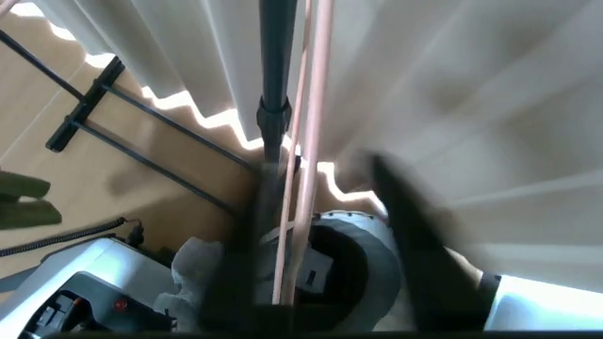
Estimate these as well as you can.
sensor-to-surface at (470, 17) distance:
322 millimetres
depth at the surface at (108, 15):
700 millimetres
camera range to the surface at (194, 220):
1012 millimetres
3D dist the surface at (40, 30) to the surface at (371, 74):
1212 millimetres
